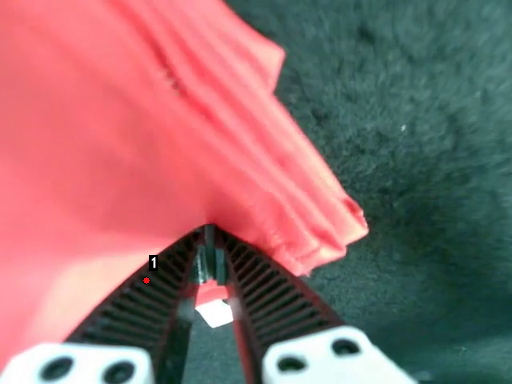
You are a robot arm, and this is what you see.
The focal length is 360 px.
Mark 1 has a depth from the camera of 9.5 cm.
